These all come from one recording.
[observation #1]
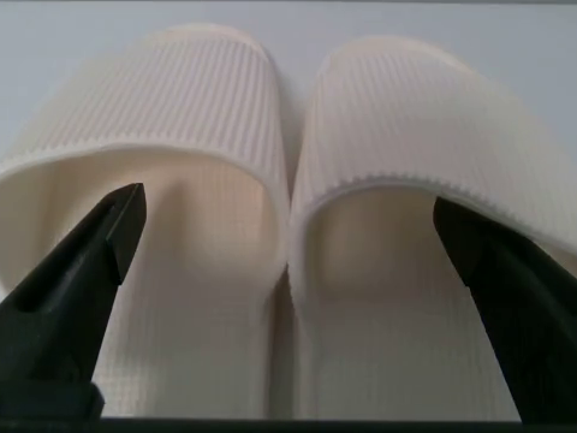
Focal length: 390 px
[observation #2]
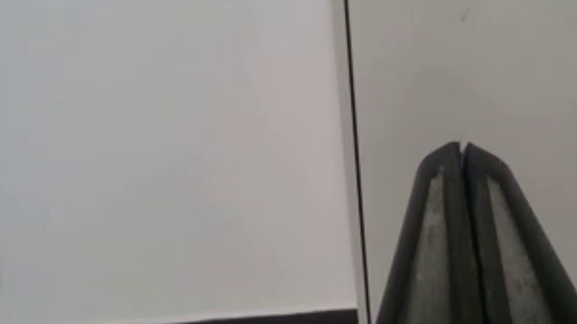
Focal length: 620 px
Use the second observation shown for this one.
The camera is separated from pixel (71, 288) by 97 cm.
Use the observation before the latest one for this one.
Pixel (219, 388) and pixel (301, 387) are 3 cm apart.
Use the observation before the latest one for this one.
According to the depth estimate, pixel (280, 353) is 14 cm from the camera.
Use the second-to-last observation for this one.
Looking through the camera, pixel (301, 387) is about 13 cm away.
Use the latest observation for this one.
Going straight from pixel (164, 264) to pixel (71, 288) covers 15 cm.
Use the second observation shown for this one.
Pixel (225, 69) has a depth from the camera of 74 cm.
